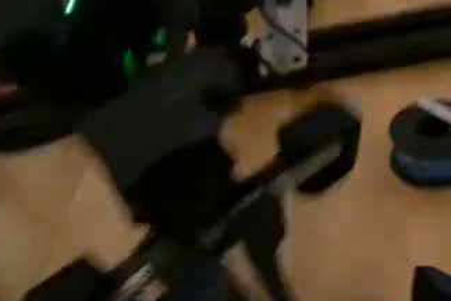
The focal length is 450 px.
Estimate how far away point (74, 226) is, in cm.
41.3
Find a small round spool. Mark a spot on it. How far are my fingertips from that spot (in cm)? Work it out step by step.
Where the fingertips would meet: at (322, 285), depth ≈ 10.9 cm
Small round spool: at (432, 155), depth ≈ 32.8 cm
Ahead = object depth - fingertip depth = 32.8 - 10.9 = 21.9 cm
Right of the fingertips ≈ 10.1 cm
Down from the fingertips ≈ -5.7 cm
Straight-line distance = √(ahead² + right² + down²) = √(21.9² + 10.1² + (-5.7)²) = 24.8 cm
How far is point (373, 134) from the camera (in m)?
0.40
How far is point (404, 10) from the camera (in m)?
0.48
